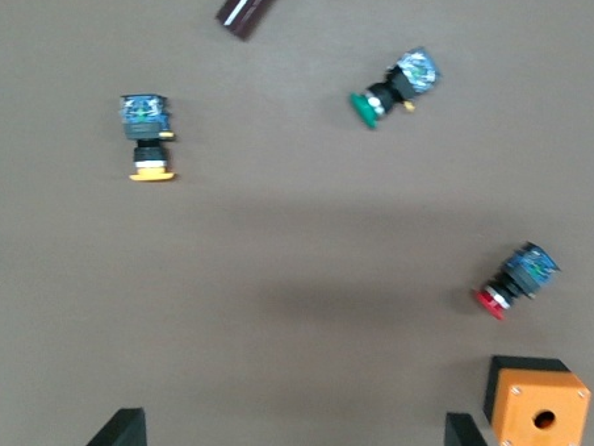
* **the surface at [507, 121] camera depth (centimetres):** 47.3
* **the surface at [163, 408] distance from the surface at [507, 121] (centimetres):** 46.8
* **the surface at [163, 408] range from camera (centimetres):** 56.4
* **the surface at [103, 79] camera distance (centimetres):** 49.8
* **lens-to-surface at [176, 251] distance (centimetres):** 52.6
* **measured depth of the surface at [387, 174] (centimetres):** 49.2
